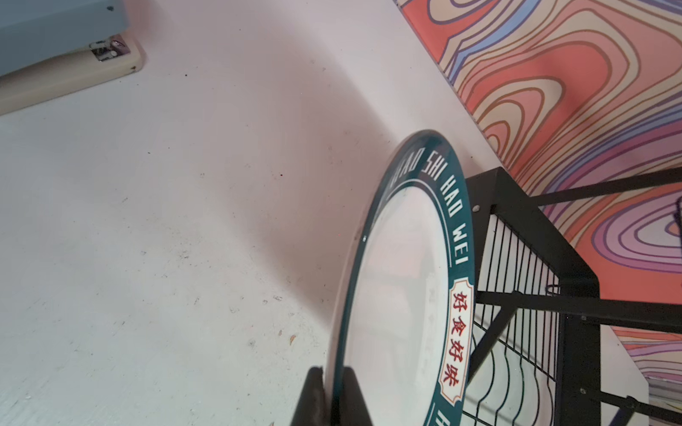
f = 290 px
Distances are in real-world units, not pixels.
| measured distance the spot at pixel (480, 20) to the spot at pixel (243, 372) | 20 inches |
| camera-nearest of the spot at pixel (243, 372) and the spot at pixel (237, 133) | the spot at pixel (243, 372) |
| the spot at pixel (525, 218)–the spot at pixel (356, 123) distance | 10 inches |
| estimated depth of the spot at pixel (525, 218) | 16 inches |
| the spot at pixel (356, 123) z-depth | 13 inches |
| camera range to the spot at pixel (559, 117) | 18 inches |
